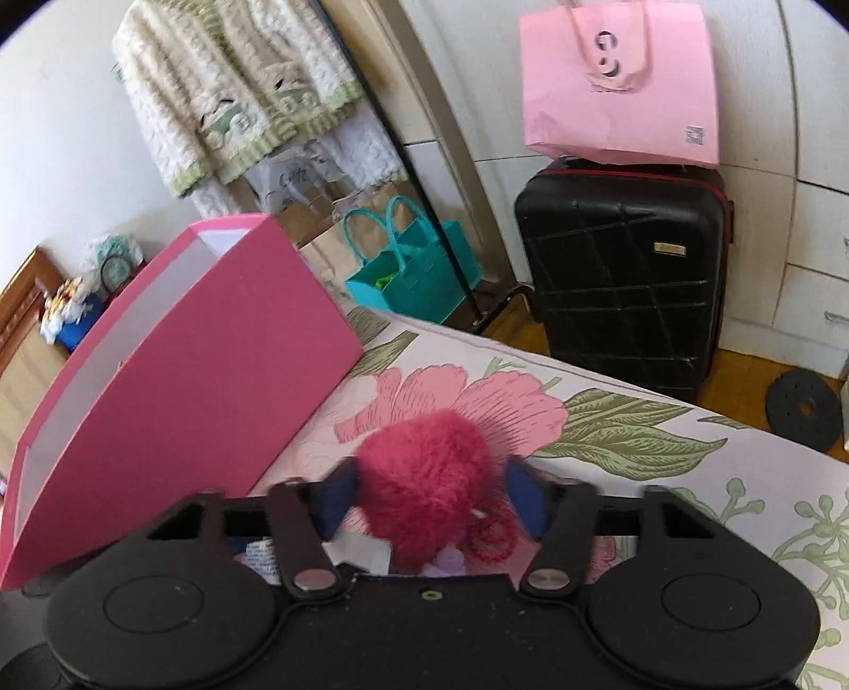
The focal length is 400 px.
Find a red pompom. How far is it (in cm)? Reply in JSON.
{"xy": [429, 468], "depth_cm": 12.9}
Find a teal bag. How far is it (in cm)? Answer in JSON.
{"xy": [414, 274], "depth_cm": 89.8}
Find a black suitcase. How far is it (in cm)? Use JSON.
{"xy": [626, 248], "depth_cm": 51.8}
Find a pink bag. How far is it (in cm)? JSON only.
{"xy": [620, 85], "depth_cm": 39.8}
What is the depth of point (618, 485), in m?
0.141
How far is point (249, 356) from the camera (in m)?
0.194
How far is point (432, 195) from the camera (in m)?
1.117
